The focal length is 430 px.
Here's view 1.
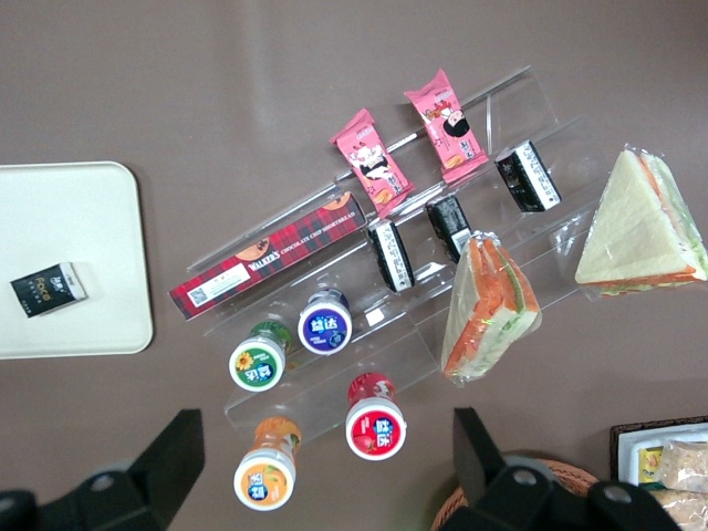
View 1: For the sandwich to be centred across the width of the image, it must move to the left.
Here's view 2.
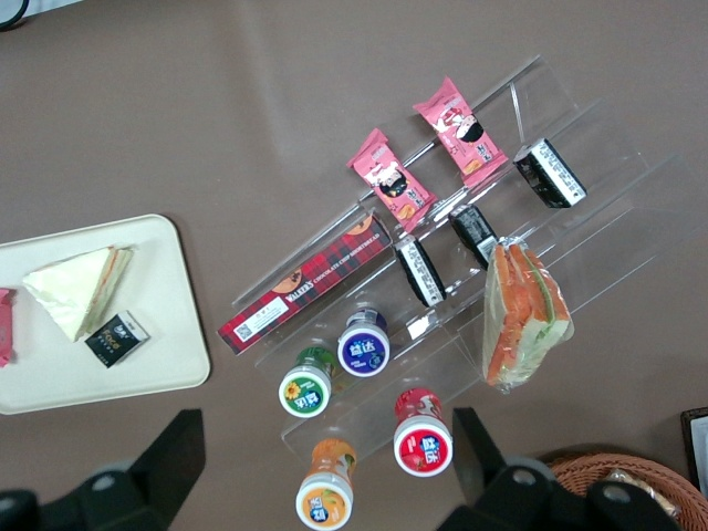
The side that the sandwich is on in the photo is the left.
